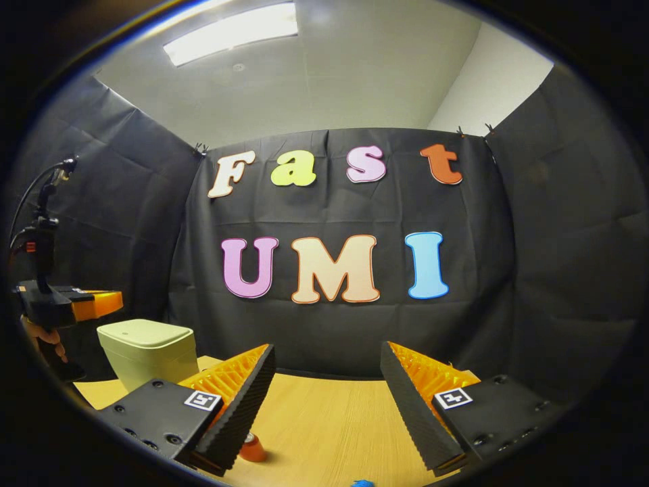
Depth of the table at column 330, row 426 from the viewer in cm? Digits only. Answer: 38.0
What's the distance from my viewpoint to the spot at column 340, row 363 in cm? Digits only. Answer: 76.2
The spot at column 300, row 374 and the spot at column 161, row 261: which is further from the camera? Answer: spot at column 161, row 261
